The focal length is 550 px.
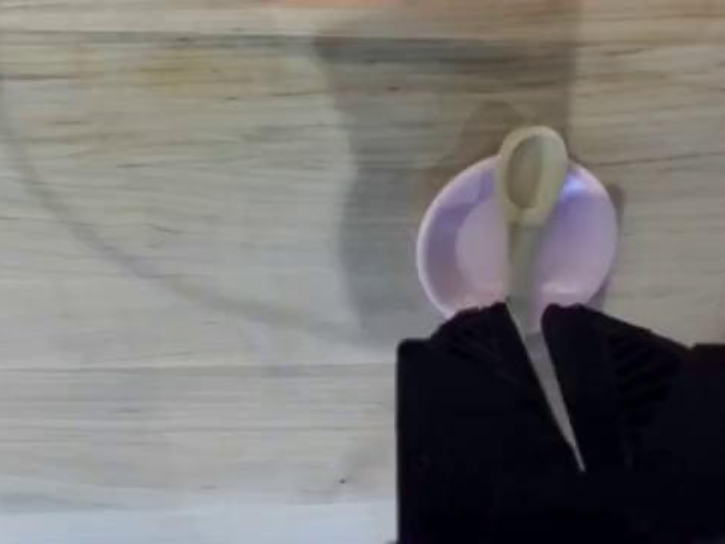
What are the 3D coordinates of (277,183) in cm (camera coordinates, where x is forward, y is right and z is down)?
(21.1, -3.2, -3.3)

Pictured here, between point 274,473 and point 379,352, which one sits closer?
point 379,352

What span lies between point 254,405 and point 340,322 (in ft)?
0.200

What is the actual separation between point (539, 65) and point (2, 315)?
233 mm

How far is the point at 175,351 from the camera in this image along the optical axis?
0.246 metres

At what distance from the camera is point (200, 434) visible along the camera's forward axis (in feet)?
0.878

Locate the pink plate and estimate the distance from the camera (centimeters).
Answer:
(588, 242), 21.0 centimeters

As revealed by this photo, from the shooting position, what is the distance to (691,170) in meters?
0.207

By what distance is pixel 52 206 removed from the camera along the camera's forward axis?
0.215 metres

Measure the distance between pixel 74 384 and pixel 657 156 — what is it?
0.863ft

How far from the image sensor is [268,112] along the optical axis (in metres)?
0.199

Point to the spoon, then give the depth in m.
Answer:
(532, 189), 0.192 m

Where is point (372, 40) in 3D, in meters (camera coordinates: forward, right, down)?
(0.187, 0.004, -0.078)

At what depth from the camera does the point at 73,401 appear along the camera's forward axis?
0.258 m

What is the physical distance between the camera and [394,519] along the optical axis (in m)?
0.296

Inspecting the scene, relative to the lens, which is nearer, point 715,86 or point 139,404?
point 715,86

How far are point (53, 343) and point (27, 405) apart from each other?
0.039 m

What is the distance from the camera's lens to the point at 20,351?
0.245 metres

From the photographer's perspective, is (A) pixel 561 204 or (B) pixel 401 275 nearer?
(A) pixel 561 204
